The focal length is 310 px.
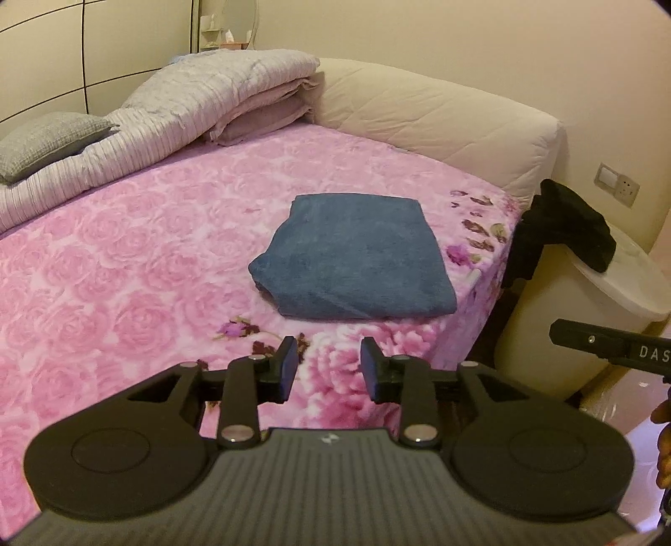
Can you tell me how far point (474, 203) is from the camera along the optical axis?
2.278ft

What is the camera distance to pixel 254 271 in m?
0.391

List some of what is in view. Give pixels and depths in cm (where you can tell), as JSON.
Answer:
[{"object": "cream bin", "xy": [587, 319]}, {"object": "folded striped quilt", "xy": [201, 101], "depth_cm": 73.3}]

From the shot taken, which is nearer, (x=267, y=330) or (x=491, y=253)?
(x=267, y=330)

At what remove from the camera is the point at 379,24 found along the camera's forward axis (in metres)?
0.908

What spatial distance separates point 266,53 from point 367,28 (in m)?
0.422

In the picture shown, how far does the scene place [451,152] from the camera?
33.88 inches

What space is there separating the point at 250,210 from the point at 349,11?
3.281 ft

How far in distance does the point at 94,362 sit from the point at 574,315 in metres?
0.940

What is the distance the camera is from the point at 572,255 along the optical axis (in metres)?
0.579

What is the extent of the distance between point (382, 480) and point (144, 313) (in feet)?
1.388

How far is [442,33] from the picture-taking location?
0.806 metres

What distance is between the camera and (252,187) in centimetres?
67.0

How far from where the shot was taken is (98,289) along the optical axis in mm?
390

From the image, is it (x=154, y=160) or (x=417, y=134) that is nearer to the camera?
(x=154, y=160)

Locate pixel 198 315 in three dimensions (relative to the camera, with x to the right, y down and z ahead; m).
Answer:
(-0.180, 0.057, 0.386)

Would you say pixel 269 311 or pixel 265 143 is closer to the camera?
pixel 269 311

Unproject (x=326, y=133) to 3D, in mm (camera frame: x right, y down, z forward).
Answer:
(-32, -472, 1007)
